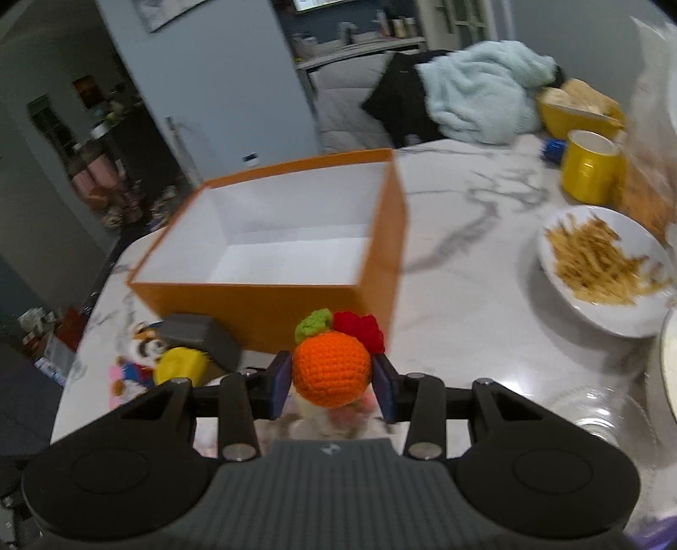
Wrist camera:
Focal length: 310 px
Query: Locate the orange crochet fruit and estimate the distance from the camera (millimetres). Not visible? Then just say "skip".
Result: (332,368), 123 mm
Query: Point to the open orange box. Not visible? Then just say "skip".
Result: (271,304)
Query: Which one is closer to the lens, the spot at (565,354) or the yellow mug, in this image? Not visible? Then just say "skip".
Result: The spot at (565,354)
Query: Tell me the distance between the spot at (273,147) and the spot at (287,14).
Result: 1018 mm
